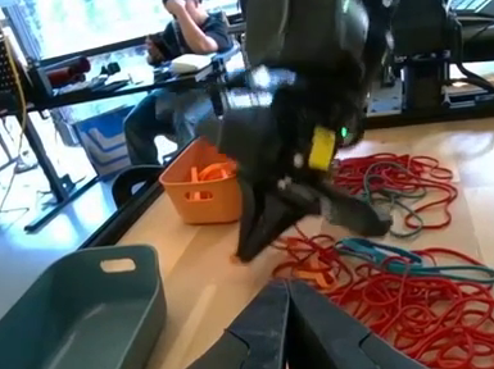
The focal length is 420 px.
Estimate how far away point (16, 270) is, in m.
2.171
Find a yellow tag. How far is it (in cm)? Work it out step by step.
Pixel: (321, 154)
Edge pixels: (318, 169), (325, 129)
Apparent size = √((325 − 318)² + (169 − 129)²) = 41 px
Real size ≈ 2.9 cm
Distance from the camera = focal length × real size ÷ apparent size = 420 × 2.9 ÷ 41 = 29.7 cm
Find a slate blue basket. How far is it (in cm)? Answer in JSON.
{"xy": [76, 333], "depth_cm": 35.7}
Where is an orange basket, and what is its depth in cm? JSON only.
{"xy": [199, 182], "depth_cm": 45.2}
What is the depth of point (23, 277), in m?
2.098
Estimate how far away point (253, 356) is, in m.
0.064
